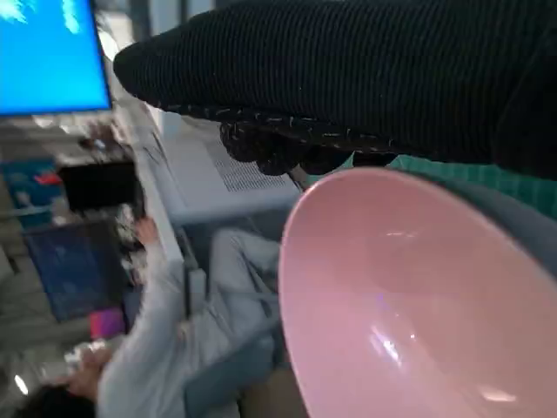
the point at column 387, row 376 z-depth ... 5.6 inches
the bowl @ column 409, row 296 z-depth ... 5.4 inches
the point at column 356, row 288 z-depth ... 5.7 inches
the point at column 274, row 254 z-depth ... 43.8 inches
